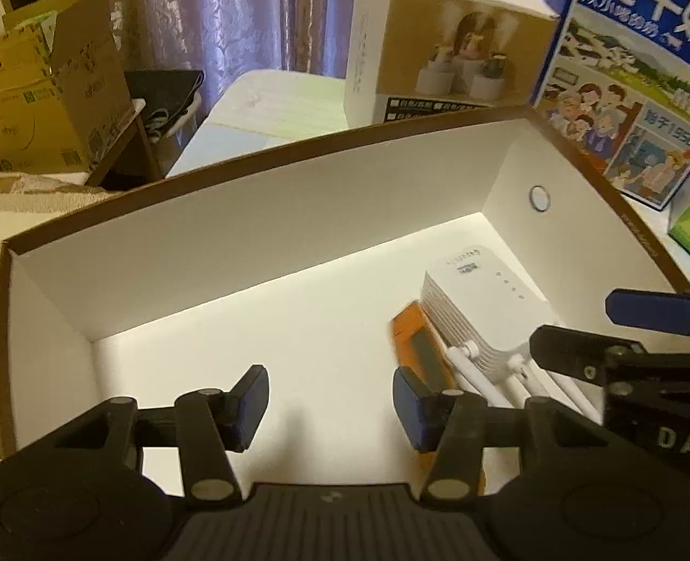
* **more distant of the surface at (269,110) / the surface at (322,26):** the surface at (322,26)
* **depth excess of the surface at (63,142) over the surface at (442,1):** 498 millimetres
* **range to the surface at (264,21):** 1119 millimetres
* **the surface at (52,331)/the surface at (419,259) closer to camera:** the surface at (52,331)
